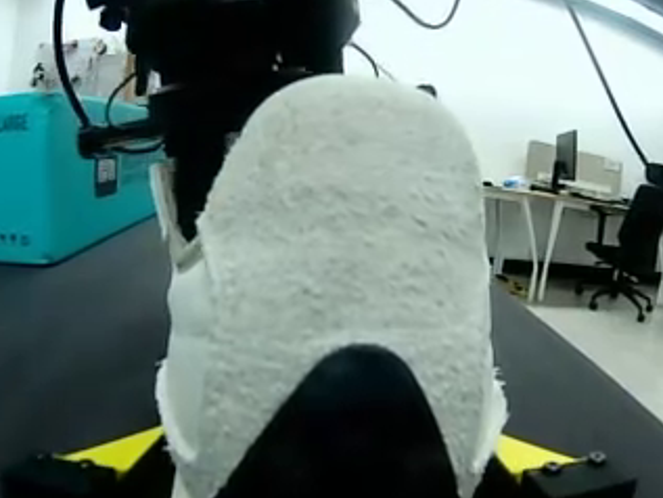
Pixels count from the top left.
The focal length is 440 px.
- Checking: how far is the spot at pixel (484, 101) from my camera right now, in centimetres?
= 310.7
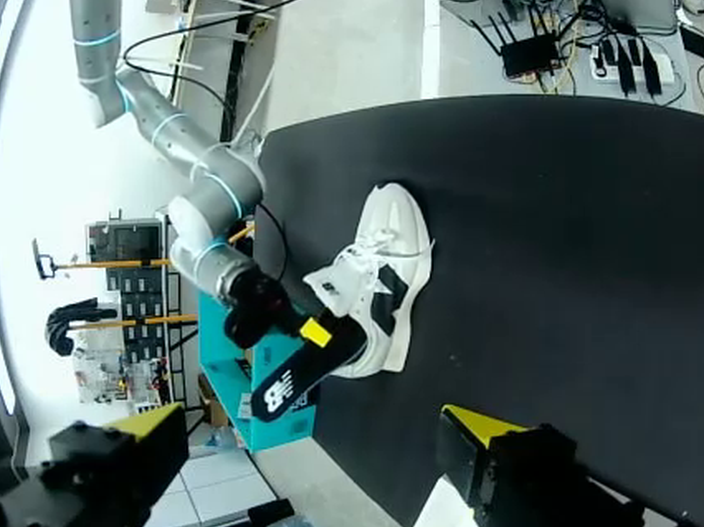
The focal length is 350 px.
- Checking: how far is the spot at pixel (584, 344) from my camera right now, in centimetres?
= 30.9
